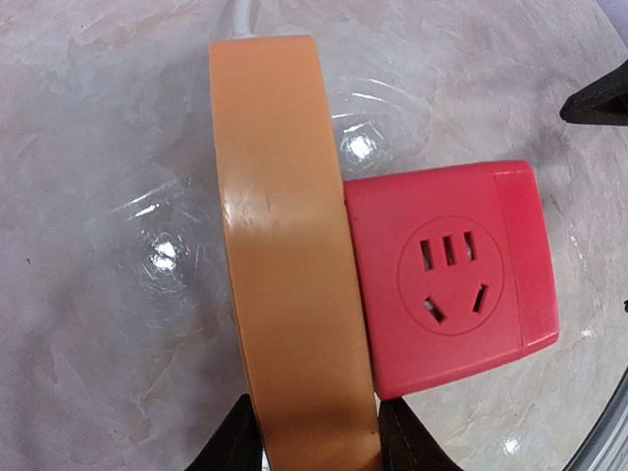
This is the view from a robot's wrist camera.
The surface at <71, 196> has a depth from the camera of 11.6 cm.
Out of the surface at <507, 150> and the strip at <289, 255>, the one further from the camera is the surface at <507, 150>.
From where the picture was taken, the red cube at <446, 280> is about 8.3 cm away.
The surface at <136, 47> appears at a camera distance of 13.0 cm.
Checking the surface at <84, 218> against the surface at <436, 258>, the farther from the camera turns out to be the surface at <84, 218>.
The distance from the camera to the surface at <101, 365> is 11.0 cm.
